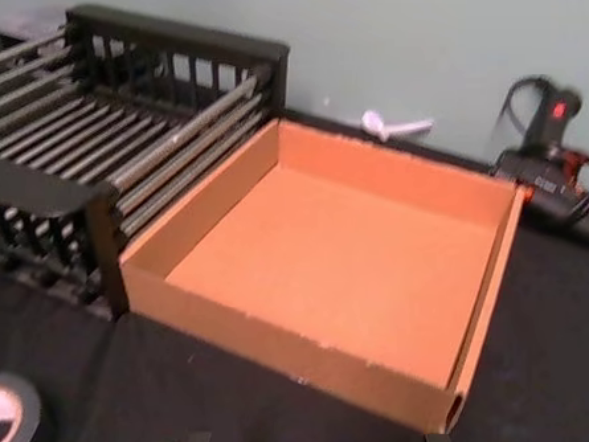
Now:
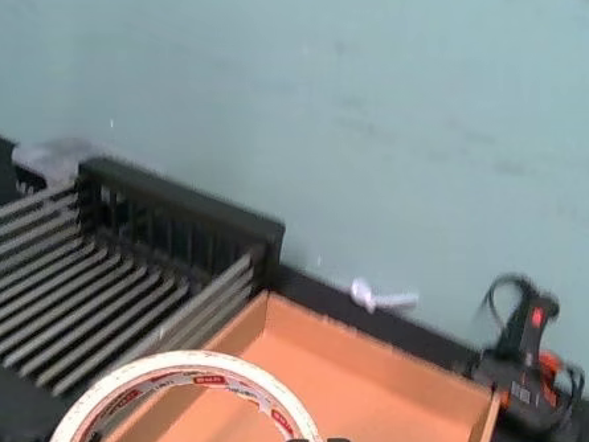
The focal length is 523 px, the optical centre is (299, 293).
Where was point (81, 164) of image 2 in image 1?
[69, 12]
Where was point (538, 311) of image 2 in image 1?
[559, 105]
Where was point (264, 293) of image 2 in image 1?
[274, 120]
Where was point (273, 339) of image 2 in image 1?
[288, 171]
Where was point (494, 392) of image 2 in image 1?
[517, 186]
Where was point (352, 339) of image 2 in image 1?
[369, 150]
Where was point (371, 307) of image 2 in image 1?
[384, 136]
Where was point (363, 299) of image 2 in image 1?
[375, 129]
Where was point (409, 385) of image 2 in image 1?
[430, 194]
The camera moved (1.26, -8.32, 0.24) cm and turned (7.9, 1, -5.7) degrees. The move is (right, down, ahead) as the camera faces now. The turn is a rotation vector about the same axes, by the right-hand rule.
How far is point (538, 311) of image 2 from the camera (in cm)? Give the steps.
Match in image 1: (559, 105)
Lens distortion: small
Corrected for the turn = (559, 105) rotated by (-7.9, -1, 5.7) degrees = (552, 209)
Parallax in y = 209 - 311 = -102 px
Pixels from centre = 209 - 293 = -84 px
Depth = (focal length · move down - pixels from centre · move ahead) / parallax = (523 · (-8.32) - (-84) · 0.24) / (-102) = (-4351.36 - (-20.16)) / (-102) = -4331.2 / (-102) = 42.5 cm
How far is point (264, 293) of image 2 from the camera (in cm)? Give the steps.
Match in image 1: (274, 120)
Lens distortion: small
Corrected for the turn = (274, 120) rotated by (-7.9, -1, 5.7) degrees = (279, 195)
Parallax in y = 195 - 293 = -98 px
Pixels from centre = 195 - 293 = -98 px
Depth = (focal length · move down - pixels from centre · move ahead) / parallax = (523 · (-8.32) - (-98) · 0.24) / (-98) = (-4351.36 - (-23.52)) / (-98) = -4327.84 / (-98) = 44.2 cm
